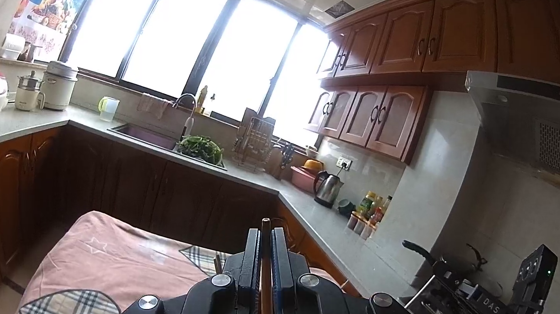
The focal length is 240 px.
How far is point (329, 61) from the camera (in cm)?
175.2
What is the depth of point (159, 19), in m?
1.645
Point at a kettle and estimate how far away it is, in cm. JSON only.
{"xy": [327, 191], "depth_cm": 163.7}
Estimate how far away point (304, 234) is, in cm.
111.2
